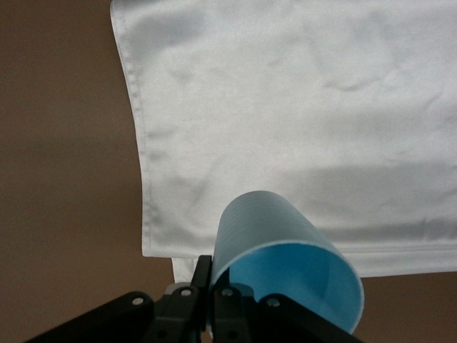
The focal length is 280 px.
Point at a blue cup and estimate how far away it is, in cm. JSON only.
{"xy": [273, 251], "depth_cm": 20.6}
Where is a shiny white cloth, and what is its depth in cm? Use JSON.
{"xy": [319, 103], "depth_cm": 31.7}
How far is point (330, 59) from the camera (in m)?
0.307
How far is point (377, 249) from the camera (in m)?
0.336
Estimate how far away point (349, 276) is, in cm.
13.9
